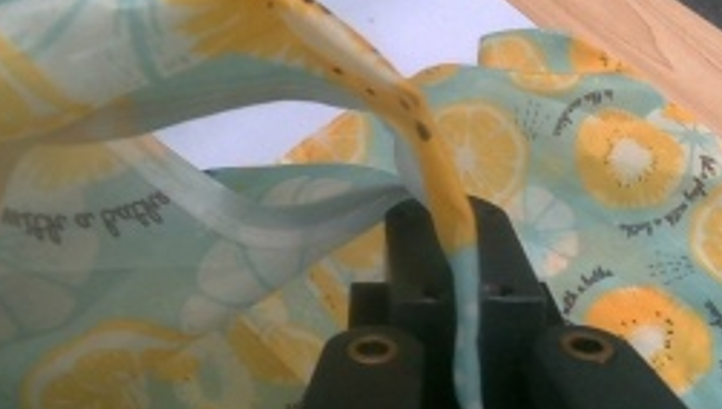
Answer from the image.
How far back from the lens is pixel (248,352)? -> roughly 25.1 centimetres
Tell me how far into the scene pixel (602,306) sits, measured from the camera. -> roughly 24.8 centimetres
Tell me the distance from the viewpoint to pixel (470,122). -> roughly 27.7 centimetres
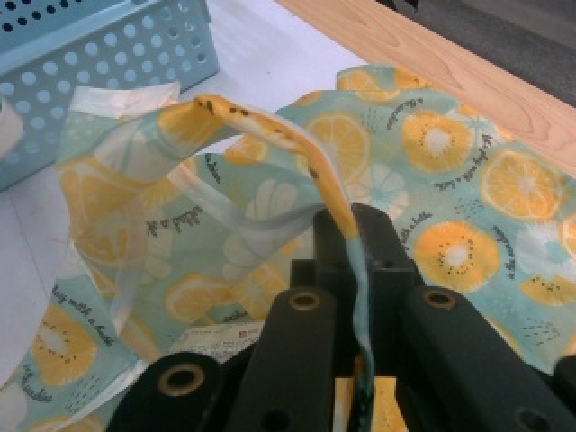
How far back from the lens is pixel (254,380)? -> roughly 5.5 centimetres
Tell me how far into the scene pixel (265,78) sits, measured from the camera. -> roughly 34.8 centimetres
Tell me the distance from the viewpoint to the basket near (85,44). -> roughly 27.4 centimetres
